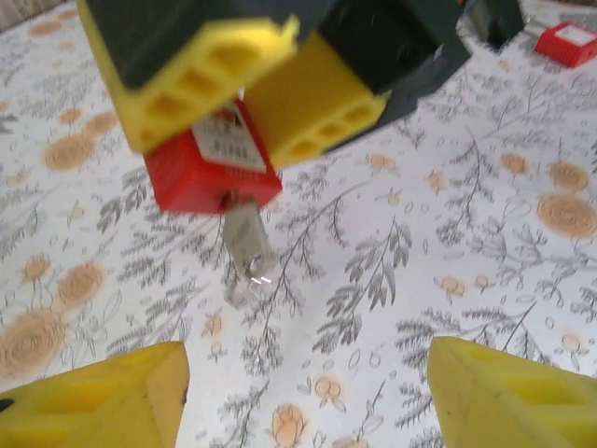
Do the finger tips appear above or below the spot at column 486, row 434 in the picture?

The finger tips appear above the spot at column 486, row 434 in the picture.

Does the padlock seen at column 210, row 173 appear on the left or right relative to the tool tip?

Left, as far as I can tell.

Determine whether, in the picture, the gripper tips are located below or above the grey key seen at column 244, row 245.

In the picture, the gripper tips are below the grey key seen at column 244, row 245.

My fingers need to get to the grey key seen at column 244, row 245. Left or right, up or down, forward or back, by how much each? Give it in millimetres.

Shift 18 mm to the left, 20 mm up and 23 mm forward.

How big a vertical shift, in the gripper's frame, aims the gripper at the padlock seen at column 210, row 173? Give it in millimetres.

The padlock seen at column 210, row 173 is 41 mm up.

